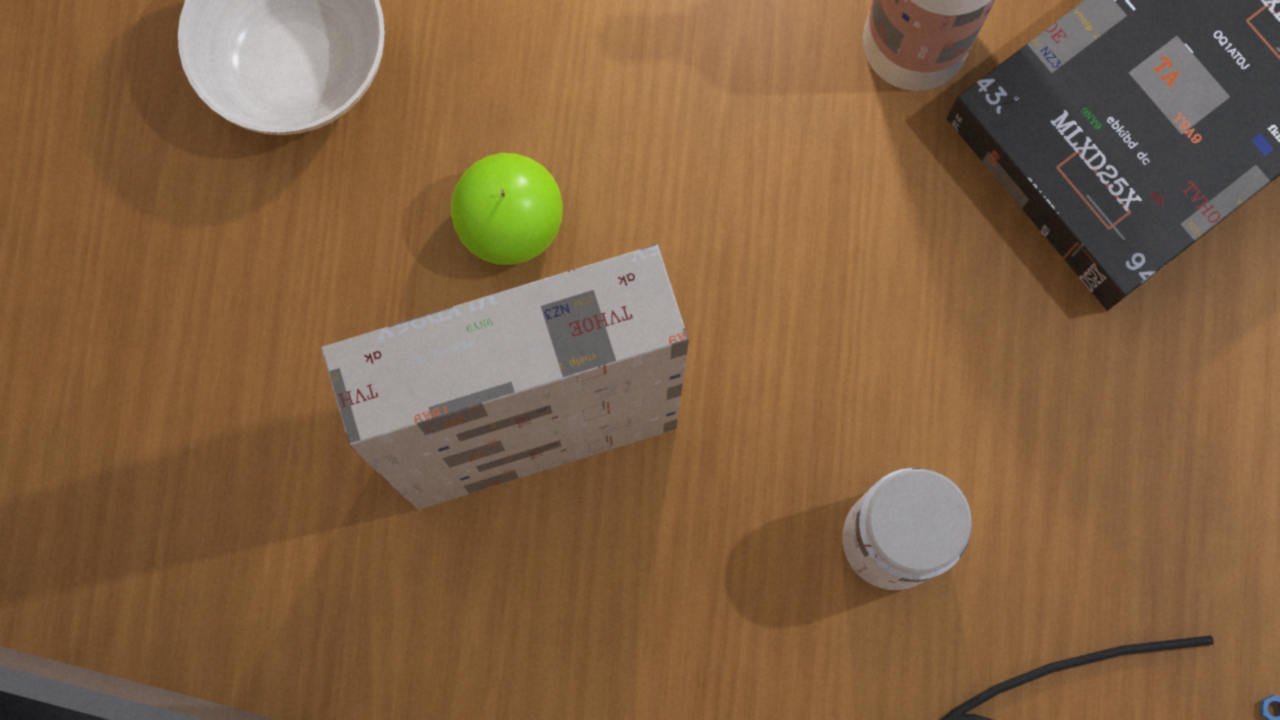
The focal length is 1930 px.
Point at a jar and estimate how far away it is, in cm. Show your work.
Location: (907, 529)
Edges: (881, 479), (931, 578)
Apparent size = sqrt((931 - 881)^2 + (578 - 479)^2) = 111 px
Actual size: about 6.8 cm
Depth = focal length * actual size / apparent size = 1930 * 6.8 / 111 = 118.2 cm
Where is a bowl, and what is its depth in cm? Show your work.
Location: (281, 59)
Edges: (183, 67), (378, 67)
Apparent size = 378 - 183 = 195 px
Actual size: about 13.3 cm
Depth = focal length * actual size / apparent size = 1930 * 13.3 / 195 = 131.6 cm
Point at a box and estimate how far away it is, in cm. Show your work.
Location: (515, 379)
Edges: (346, 435), (685, 331)
Apparent size = sqrt((685 - 346)^2 + (435 - 331)^2) = 355 px
Actual size: about 18.5 cm
Depth = focal length * actual size / apparent size = 1930 * 18.5 / 355 = 100.6 cm
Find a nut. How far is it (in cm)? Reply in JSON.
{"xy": [1265, 707], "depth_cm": 128.3}
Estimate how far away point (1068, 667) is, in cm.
129.0
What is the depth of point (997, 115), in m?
1.313
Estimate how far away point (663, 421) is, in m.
1.268
